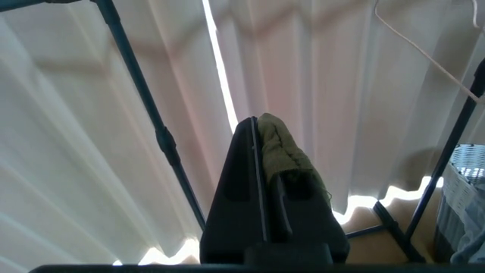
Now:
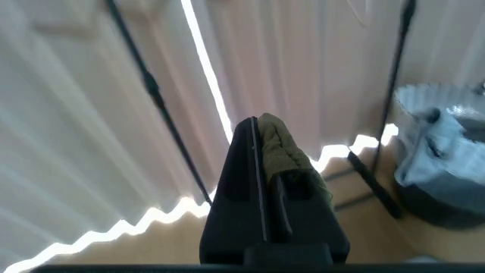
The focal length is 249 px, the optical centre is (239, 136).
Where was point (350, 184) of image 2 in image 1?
[379, 245]
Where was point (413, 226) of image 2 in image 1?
out of view
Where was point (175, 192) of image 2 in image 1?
[180, 234]
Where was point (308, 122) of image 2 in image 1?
[336, 172]
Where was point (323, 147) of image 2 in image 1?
[351, 197]
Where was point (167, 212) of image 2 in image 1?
[169, 256]
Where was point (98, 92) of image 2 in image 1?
[104, 132]
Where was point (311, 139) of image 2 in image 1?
[339, 188]
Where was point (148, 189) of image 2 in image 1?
[151, 233]
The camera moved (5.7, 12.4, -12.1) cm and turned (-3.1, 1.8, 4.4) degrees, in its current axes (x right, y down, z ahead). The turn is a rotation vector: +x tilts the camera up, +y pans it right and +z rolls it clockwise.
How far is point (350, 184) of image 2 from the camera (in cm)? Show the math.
Same point in image 1: (379, 245)
Lens distortion: small
With the camera's turn undone = (379, 245) rotated by (3.1, -1.8, -4.4) degrees = (373, 217)
Shift in y = 217 - 184 = 33 px
Pixels from centre = 217 - 136 = 81 px
Depth = (focal length * move down - pixels from centre * move ahead) / shift = (249 * 12.4 - 81 * (-12.1)) / 33 = (3087.6 - (-980.1)) / 33 = 4067.7 / 33 = 123.3 cm
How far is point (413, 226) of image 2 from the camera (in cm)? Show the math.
Same point in image 1: out of view, so can't triangulate
Depth ~ 102.4 cm
